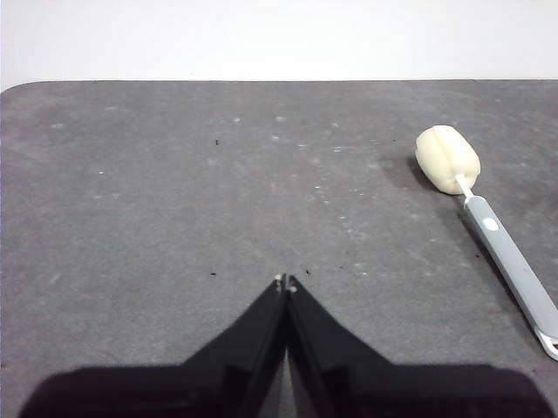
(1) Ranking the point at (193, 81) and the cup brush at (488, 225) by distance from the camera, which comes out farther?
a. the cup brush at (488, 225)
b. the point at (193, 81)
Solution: b
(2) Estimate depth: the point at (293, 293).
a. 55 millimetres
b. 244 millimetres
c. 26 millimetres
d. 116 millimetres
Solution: d
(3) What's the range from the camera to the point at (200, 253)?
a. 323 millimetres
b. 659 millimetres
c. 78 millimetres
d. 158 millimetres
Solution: a
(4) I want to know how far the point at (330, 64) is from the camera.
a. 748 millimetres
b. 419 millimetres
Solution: a
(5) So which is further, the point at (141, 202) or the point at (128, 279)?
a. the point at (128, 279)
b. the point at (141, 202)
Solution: b
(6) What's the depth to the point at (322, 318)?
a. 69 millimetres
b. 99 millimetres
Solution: b
